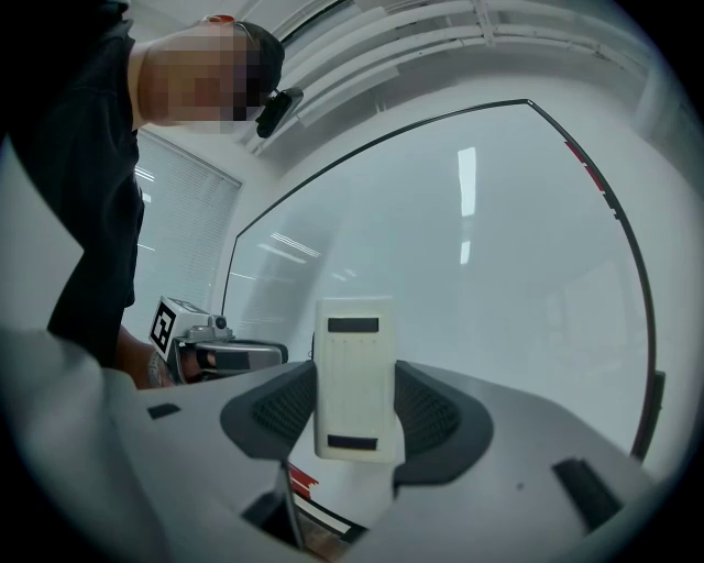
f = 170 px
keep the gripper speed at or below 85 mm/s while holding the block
Find the distance between the point at (422, 302) and the camera. 21.7 centimetres
Check: the point at (417, 287) nearer than 30 centimetres to camera? Yes
farther from camera: the point at (353, 283) than the point at (270, 306)? No
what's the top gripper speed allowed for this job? 85 mm/s
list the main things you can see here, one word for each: person, whiteboard, gripper, block, blinds
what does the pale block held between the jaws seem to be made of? white plastic, by the look of it
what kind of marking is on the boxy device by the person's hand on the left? a black and white square tag
Which one's nearer, the whiteboard at pixel (495, 276) or the eraser at pixel (354, 375)? The eraser
